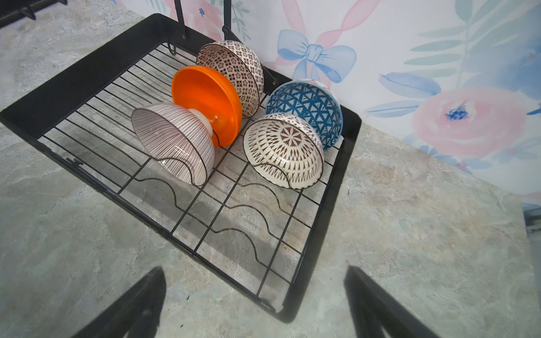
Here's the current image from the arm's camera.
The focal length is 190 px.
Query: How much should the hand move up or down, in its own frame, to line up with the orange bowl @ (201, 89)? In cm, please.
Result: The up/down offset of the orange bowl @ (201, 89) from the tool axis, in gripper coordinates, is 6.1 centimetres up.
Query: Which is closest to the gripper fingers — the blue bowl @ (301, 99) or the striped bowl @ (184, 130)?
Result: the striped bowl
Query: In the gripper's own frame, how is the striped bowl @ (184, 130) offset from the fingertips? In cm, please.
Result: Move the gripper 7.2 centimetres to the left, 3.2 centimetres up and 13.5 centimetres forward.
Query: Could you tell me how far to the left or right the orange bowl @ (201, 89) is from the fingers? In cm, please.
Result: Maybe 7.5 centimetres to the left.
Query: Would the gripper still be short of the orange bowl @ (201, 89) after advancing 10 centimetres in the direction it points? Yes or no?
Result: Yes.
